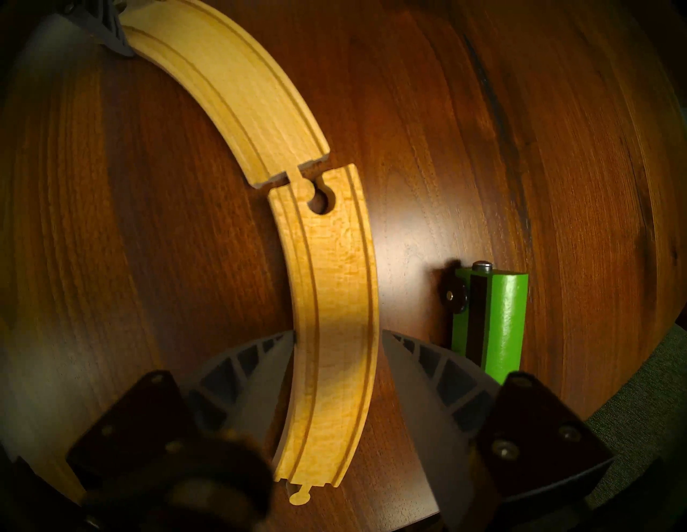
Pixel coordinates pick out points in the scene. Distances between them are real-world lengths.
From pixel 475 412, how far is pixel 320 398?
0.074 meters

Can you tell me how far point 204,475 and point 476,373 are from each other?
3.23 inches

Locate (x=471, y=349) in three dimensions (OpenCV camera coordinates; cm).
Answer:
(6.6, 4.2, 12.4)

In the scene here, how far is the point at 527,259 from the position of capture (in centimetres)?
15.3

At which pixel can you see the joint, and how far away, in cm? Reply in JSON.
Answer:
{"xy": [308, 185], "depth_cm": 11.6}

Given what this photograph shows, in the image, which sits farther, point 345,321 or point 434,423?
point 345,321

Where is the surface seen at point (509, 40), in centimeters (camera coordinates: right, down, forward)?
(11.8, -15.5, 14.2)

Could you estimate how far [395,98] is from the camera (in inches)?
5.23

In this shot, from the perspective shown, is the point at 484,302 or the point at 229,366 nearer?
the point at 229,366

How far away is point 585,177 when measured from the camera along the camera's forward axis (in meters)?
0.158

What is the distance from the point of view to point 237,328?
128 mm

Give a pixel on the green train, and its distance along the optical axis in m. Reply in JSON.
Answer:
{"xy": [499, 318], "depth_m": 0.111}

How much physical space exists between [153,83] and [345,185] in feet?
0.379

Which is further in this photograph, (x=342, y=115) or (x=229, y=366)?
(x=342, y=115)

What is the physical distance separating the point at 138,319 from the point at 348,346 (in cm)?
10.6

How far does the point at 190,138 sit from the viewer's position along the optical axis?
0.388ft

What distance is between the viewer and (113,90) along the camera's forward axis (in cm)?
10.8

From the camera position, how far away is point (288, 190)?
11.2cm

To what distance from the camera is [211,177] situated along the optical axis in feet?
0.398
